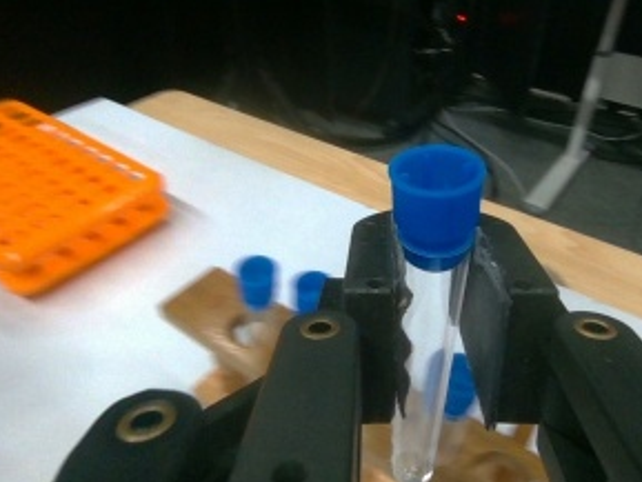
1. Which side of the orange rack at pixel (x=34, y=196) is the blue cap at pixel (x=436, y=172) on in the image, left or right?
right
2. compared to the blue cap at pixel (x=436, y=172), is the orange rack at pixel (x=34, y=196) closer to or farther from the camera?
farther
